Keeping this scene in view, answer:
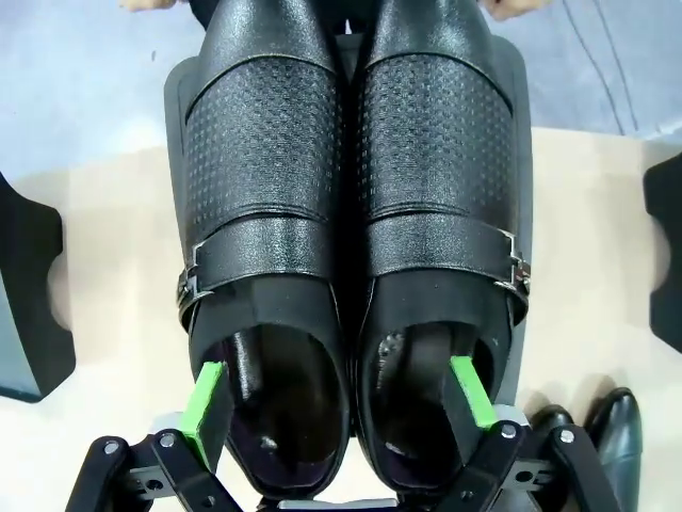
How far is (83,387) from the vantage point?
12.69 inches

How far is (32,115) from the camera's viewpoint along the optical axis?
123.8 centimetres

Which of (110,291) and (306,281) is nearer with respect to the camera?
(306,281)

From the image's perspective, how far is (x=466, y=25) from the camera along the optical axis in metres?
0.150

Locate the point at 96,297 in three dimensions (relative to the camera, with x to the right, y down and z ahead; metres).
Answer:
(-0.235, 0.034, 0.321)

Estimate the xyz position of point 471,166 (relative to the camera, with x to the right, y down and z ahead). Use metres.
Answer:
(0.052, -0.038, 0.145)

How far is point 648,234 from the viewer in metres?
0.303

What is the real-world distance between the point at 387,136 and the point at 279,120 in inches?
1.75

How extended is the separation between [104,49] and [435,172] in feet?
5.585

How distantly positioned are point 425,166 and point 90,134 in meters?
1.542

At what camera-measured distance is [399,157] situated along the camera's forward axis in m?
0.148

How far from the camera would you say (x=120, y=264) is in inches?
12.60

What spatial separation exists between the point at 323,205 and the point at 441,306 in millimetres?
59

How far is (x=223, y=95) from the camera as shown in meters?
0.153

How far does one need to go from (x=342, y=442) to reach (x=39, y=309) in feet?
1.013

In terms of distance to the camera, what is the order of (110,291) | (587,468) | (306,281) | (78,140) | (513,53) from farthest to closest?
(78,140) → (110,291) → (513,53) → (306,281) → (587,468)

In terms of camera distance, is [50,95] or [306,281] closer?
[306,281]

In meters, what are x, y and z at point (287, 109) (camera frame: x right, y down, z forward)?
(-0.022, -0.063, 0.151)

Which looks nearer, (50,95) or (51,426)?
(51,426)

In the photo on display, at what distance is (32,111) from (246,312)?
187.3 cm

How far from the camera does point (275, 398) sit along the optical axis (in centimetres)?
15.0

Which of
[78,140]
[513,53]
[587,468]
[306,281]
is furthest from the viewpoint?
[78,140]

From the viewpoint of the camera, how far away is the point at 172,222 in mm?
319
